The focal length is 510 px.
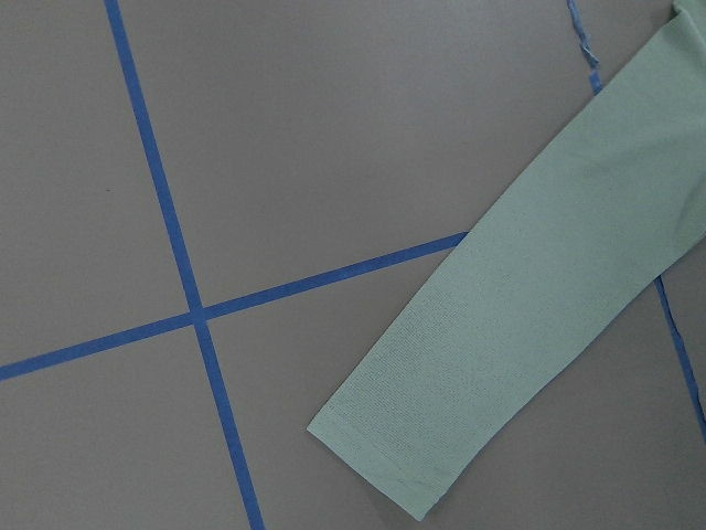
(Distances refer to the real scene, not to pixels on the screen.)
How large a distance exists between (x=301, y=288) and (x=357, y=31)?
228 millimetres

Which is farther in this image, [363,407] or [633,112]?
[633,112]

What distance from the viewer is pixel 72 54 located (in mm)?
401

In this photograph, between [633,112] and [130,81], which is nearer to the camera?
[130,81]

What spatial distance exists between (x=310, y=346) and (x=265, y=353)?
3.6cm

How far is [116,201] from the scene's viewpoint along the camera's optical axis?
39.6cm

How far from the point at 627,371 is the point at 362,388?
0.787ft

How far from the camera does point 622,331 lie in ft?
1.502

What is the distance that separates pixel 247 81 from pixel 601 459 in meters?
0.440

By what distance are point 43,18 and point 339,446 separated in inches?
16.10

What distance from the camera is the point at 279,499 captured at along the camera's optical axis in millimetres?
395

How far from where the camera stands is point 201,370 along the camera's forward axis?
394 mm

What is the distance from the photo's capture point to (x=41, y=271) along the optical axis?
1.252 ft

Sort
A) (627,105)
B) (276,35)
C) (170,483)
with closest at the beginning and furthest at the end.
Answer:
(170,483) < (276,35) < (627,105)

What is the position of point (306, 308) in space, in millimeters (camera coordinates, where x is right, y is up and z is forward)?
(-38, -33, 412)

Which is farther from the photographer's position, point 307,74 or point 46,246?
point 307,74

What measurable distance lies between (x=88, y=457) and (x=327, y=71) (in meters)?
0.356

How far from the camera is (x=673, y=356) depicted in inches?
18.28

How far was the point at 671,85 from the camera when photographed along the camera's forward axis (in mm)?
492

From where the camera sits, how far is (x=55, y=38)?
40.0cm

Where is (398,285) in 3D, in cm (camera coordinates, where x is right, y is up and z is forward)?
(3.8, -1.5, 42.7)

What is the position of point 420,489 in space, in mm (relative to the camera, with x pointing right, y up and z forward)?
(53, -176, 407)

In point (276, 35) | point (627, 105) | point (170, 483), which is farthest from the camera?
point (627, 105)
